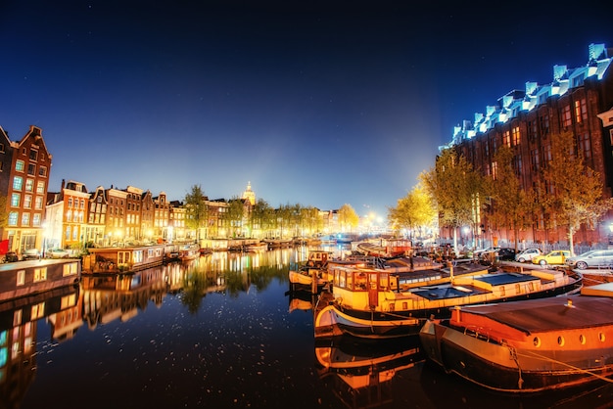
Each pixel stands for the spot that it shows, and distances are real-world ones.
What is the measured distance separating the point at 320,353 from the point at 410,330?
5.74m

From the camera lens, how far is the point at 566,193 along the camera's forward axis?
36906 millimetres

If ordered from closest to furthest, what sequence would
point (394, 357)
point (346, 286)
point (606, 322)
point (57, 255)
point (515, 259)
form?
1. point (606, 322)
2. point (394, 357)
3. point (346, 286)
4. point (515, 259)
5. point (57, 255)

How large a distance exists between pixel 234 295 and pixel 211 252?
160 ft

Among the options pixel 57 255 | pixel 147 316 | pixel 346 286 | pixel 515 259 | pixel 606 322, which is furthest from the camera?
pixel 57 255

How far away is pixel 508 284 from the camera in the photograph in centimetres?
2094

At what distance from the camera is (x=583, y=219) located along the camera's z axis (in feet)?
122

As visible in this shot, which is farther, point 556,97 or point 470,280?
point 556,97

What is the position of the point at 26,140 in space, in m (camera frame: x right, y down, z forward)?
(-49.49, -11.35, 53.38)

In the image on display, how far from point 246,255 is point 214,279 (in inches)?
1234

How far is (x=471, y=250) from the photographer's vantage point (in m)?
50.2

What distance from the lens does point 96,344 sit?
62.2 feet

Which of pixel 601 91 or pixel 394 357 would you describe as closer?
pixel 394 357

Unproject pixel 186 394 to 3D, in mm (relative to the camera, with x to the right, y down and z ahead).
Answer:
(-5125, 8137, 12883)

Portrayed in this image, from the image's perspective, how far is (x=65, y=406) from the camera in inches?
476

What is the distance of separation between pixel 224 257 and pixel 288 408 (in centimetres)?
5969

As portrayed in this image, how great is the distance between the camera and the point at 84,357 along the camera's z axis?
17.0 meters

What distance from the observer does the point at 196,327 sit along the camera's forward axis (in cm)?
2228

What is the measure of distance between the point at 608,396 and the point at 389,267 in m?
20.2

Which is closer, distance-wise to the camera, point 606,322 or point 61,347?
point 606,322

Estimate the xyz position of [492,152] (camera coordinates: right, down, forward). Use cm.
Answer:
(4146, -1171, 6738)

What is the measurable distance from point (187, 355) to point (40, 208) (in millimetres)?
57427

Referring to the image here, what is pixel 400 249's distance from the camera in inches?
1948
